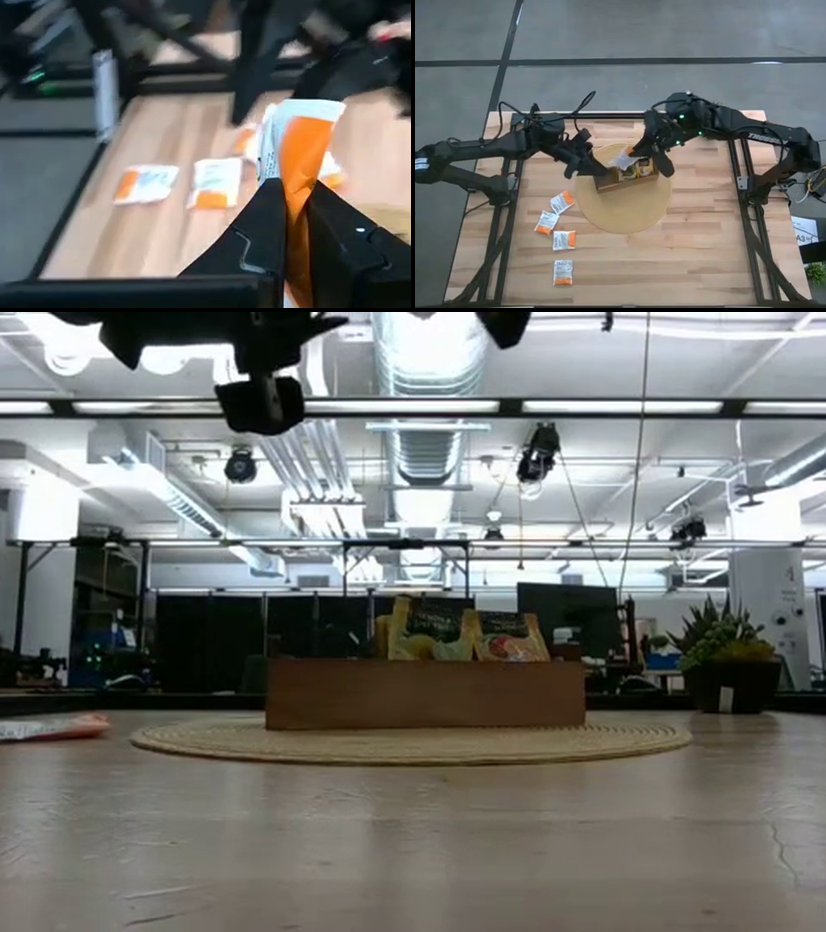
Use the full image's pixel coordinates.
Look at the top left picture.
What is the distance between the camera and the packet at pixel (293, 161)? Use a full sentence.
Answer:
The camera sees the packet at pixel (293, 161) at a depth of 97 mm.
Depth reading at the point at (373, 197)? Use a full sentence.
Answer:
Along the camera's viewing axis, the point at (373, 197) is 463 mm out.
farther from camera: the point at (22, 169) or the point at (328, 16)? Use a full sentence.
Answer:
Between the point at (22, 169) and the point at (328, 16), the one lying at greater depth is the point at (22, 169).
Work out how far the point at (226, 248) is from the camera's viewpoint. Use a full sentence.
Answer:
Looking through the camera, the point at (226, 248) is about 67 mm away.
